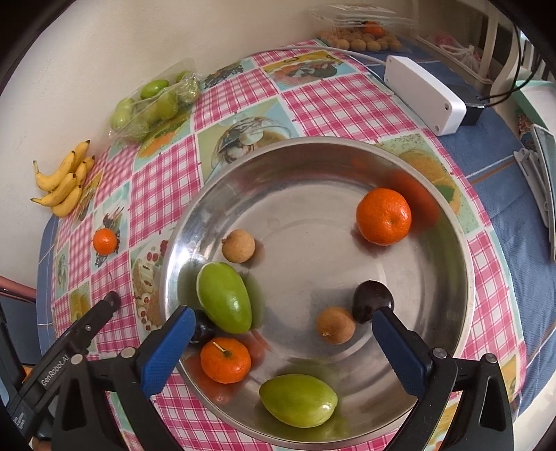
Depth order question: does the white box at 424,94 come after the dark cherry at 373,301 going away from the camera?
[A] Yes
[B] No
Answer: A
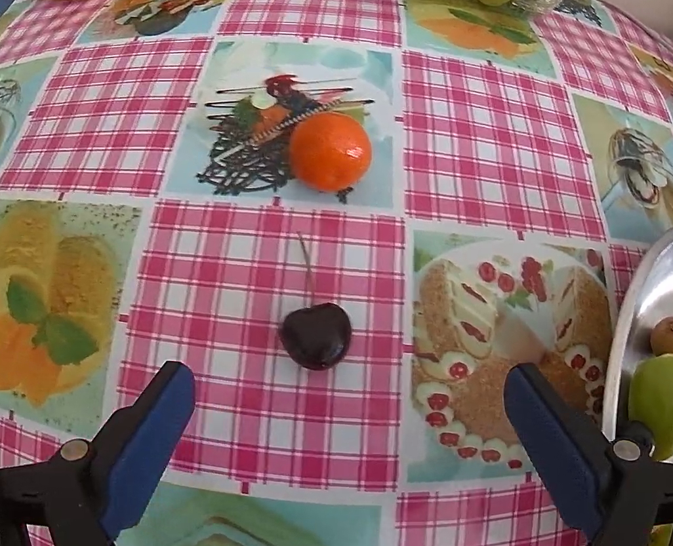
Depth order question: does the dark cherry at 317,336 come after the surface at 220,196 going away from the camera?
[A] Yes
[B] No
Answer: B
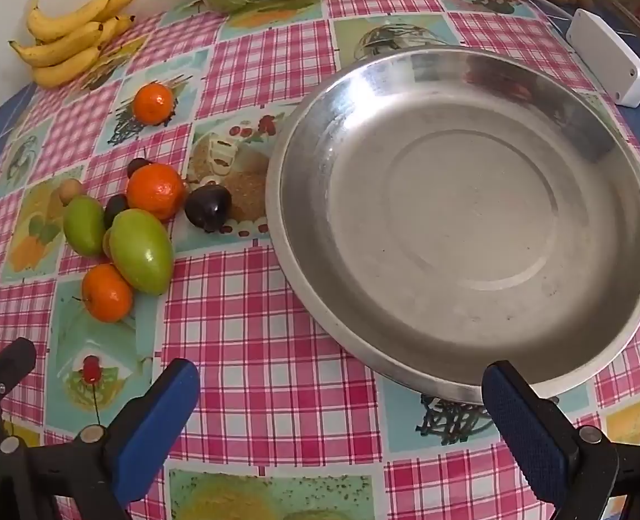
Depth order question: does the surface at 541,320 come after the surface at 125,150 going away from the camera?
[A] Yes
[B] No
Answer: B
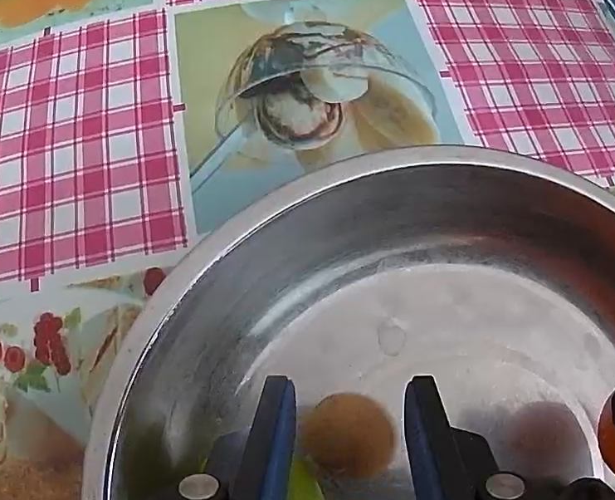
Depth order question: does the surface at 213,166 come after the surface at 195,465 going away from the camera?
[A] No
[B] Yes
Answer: B
